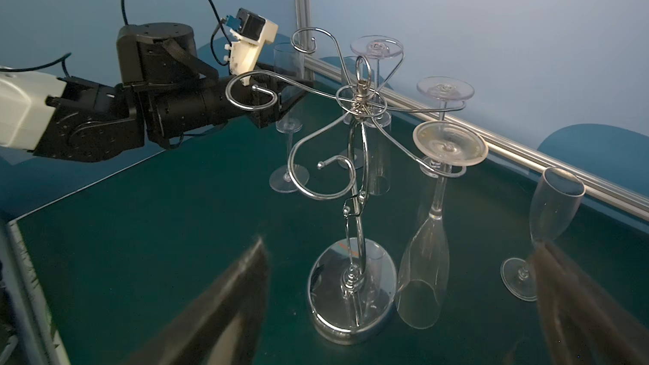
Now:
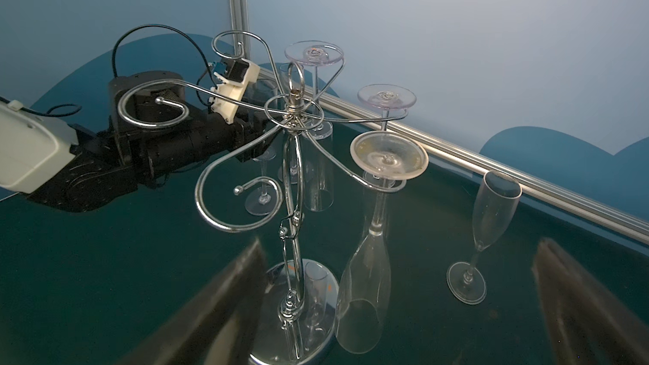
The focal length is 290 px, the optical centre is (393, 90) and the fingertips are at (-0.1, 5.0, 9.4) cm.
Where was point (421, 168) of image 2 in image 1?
[481, 156]
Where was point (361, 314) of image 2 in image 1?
[420, 293]
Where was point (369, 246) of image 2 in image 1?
[428, 230]
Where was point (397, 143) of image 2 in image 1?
[456, 132]
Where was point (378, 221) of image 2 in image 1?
[438, 206]
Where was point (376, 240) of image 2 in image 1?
[436, 224]
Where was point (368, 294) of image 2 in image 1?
[427, 274]
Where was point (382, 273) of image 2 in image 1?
[441, 256]
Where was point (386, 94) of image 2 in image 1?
[444, 86]
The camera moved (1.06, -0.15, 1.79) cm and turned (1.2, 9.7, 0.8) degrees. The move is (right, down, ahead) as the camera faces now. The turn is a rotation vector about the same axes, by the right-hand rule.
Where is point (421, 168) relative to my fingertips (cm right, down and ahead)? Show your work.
In image 1: (481, 156)
Lens distortion: small
Without the rotation = (481, 156) rotated by (-1.2, -9.7, -0.8) degrees = (431, 159)
Shift in x = 431 − 421 = 10 px
Pixels from centre = 431 − 393 = 38 px
Depth = (focal length × move right − pixels from centre × move ahead) / shift = (290 × 1.06 − 38 × 1.79) / 10 = (307.4 − 68.02) / 10 = 239.38 / 10 = 23.9 cm
Right of the camera ≈ 2.3 cm
Down from the camera ≈ 6.1 cm
Offset = (right, down, depth) − fingertips = (2.3, 6.1, 23.9) − (-0.1, 5.0, 9.4) = (2.4, 1.1, 14.5) cm
Would the fingertips close on that exact spot? no
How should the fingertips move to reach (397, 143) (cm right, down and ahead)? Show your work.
In image 1: (456, 132)
Lens distortion: small
Without the rotation = (456, 132) rotated by (-1.2, -9.7, -0.8) degrees = (407, 137)
Shift in x = 407 − 397 = 10 px
Pixels from centre = 407 − 393 = 14 px
Depth = (focal length × move right − pixels from centre × move ahead) / shift = (290 × 1.06 − 14 × 1.79) / 10 = (307.4 − 25.06) / 10 = 282.34 / 10 = 28.2 cm
Right of the camera ≈ 0.3 cm
Down from the camera ≈ 4.8 cm
Offset = (right, down, depth) − fingertips = (0.3, 4.8, 28.2) − (-0.1, 5.0, 9.4) = (0.4, -0.2, 18.8) cm
Would the fingertips close on that exact spot? no
